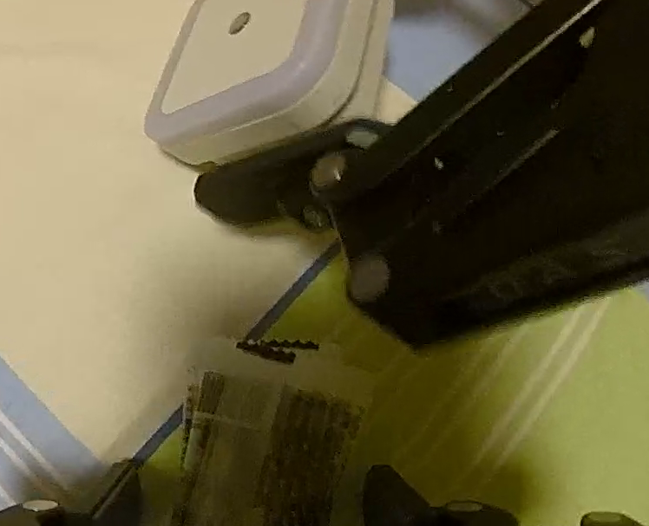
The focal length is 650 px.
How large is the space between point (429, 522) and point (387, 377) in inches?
2.71

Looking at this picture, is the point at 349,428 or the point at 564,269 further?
the point at 349,428

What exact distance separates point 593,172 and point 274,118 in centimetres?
8.3

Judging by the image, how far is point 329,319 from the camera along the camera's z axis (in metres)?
0.178

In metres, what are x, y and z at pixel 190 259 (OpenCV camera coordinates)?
(-0.037, -0.001, 0.179)

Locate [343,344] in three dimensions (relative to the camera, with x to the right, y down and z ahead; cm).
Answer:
(0.5, 2.2, 17.5)

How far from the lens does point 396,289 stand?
0.311 feet

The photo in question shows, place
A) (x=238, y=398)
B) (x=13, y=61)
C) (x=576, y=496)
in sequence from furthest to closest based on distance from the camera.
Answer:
(x=13, y=61) > (x=576, y=496) > (x=238, y=398)

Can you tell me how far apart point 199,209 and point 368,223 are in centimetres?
8.8

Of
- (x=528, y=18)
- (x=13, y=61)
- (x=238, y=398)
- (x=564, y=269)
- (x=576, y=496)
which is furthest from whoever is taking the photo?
(x=13, y=61)

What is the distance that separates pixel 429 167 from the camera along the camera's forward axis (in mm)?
105

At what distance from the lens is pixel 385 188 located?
0.349ft

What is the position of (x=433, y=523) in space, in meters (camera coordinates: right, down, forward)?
(0.020, 0.045, 0.106)

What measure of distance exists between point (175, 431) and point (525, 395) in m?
0.098

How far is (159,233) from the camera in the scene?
0.591 ft

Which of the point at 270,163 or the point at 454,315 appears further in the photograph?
the point at 270,163

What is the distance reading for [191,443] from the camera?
0.141m

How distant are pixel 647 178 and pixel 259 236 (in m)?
0.124

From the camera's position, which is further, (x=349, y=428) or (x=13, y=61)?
(x=13, y=61)

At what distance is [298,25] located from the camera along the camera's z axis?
142 mm

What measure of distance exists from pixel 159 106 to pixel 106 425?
0.088 meters

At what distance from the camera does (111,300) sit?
0.563 feet

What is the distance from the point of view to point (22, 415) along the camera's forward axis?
0.514 feet
